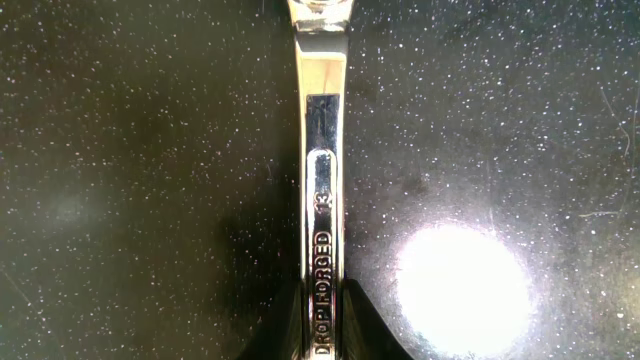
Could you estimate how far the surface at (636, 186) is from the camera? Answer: 103 mm
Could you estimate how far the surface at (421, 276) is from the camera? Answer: 104 mm
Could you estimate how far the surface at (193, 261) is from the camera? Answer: 103 mm
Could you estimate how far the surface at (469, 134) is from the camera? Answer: 103 mm
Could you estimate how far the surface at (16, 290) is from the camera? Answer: 103 mm
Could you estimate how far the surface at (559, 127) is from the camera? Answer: 103 mm
